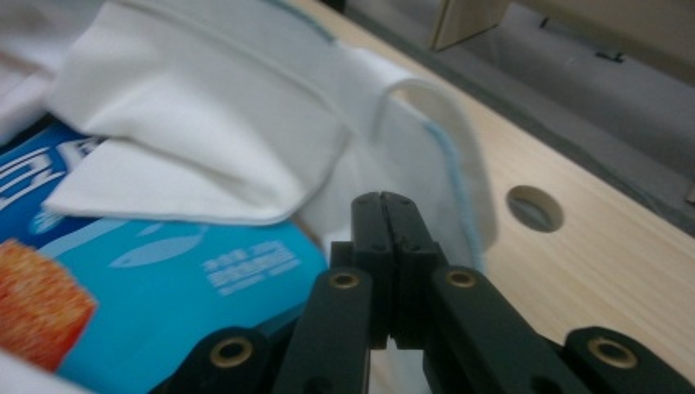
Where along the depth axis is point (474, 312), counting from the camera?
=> 60 millimetres
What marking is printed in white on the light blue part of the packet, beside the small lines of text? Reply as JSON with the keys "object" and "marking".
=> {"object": "blue packet", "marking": "white leaf- or fish-like shape"}
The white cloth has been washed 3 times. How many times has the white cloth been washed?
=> The white cloth has been washed 3 times.
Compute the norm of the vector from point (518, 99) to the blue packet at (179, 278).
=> 1838 millimetres
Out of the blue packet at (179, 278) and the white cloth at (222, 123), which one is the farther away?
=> the white cloth
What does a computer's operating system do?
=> An operating system manages the computer's hardware and lets other programs run on it.
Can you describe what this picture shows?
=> A black gripper points over a light wooden table where a white cloth with blue edging lies partly over a blue packet.
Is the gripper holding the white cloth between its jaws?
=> No, the gripper's jaws are closed together with no cloth held between them.
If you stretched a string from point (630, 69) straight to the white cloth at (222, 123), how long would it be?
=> 2516 millimetres
